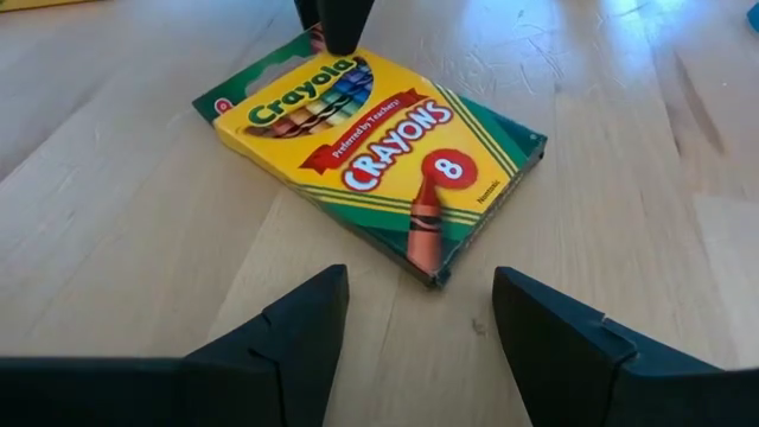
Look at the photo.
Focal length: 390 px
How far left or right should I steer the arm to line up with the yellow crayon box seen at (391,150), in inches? 0.3 inches to the left
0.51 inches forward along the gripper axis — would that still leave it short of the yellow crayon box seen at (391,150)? yes
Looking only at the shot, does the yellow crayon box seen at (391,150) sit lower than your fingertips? no
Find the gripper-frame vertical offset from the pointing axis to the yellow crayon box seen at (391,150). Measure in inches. 1.3 inches up
